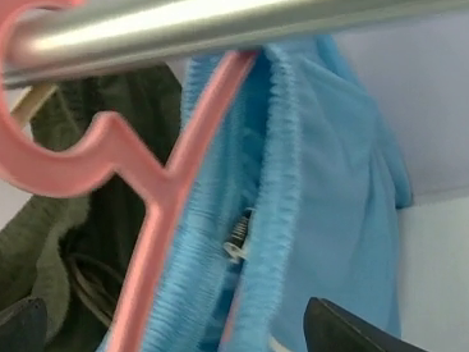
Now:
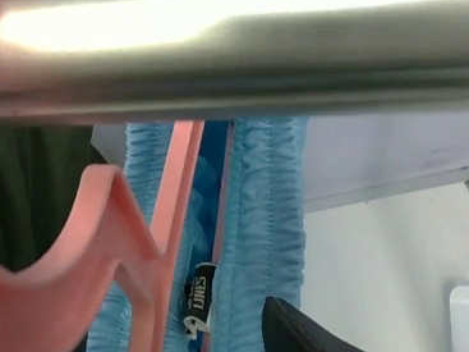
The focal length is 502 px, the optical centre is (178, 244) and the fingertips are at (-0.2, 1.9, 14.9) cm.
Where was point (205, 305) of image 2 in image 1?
[243, 237]
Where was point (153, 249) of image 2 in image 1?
[153, 166]
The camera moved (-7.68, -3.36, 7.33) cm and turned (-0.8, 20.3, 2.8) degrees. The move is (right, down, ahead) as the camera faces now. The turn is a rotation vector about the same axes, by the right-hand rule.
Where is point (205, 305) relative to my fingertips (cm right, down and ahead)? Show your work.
Same point in image 1: (243, 237)
Lens distortion: small
Without the rotation = (243, 237) rotated by (0.8, -20.3, -2.8) degrees = (62, 231)
Disparity in x = 62 − 205 = -143 px
Pixels from centre = 62 − 178 = -116 px
Depth = (focal length × move right − pixels from centre × move ahead) ÷ disparity = (502 × (-7.68) − (-116) × 7.33) ÷ (-143) = (-3855.36 − (-850.28)) ÷ (-143) = -3005.08 ÷ (-143) = 21.0 cm
Right of the camera = (x − centre x) × depth ÷ focal length = (205 − 178) × 21.0 ÷ 502 = 1.1 cm
Down from the camera = (y − centre y) × depth ÷ focal length = (305 − 244) × 21.0 ÷ 502 = 2.6 cm
From the fingertips = (right, down, depth) − fingertips = (1.1, 2.6, 21.0) − (-0.2, 1.9, 14.9) = (1.3, 0.7, 6.1) cm
Between the fingers? no
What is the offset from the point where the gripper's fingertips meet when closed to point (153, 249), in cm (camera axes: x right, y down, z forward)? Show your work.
Same point in image 1: (153, 166)
Lens distortion: small
Without the rotation = (153, 166) rotated by (0.8, -20.3, -2.8) degrees = (-41, 158)
Disparity in x = -41 − 153 = -194 px
Pixels from centre = -41 − 178 = -219 px
Depth = (focal length × move right − pixels from centre × move ahead) ÷ disparity = (502 × (-7.68) − (-219) × 7.33) ÷ (-194) = (-3855.36 − (-1605.27)) ÷ (-194) = -2250.09 ÷ (-194) = 11.6 cm
Right of the camera = (x − centre x) × depth ÷ focal length = (153 − 178) × 11.6 ÷ 502 = -0.6 cm
Down from the camera = (y − centre y) × depth ÷ focal length = (249 − 244) × 11.6 ÷ 502 = 0.1 cm
From the fingertips = (right, down, depth) − fingertips = (-0.6, 0.1, 11.6) − (-0.2, 1.9, 14.9) = (-0.4, -1.8, -3.3) cm
Between the fingers? no
